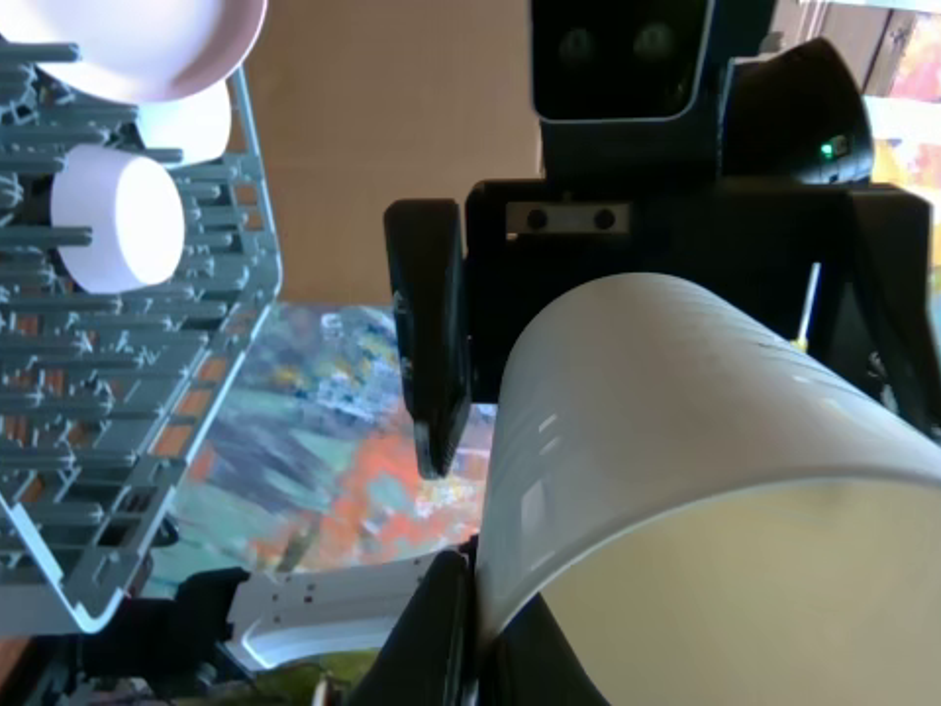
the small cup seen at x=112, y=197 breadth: 0.097 metres
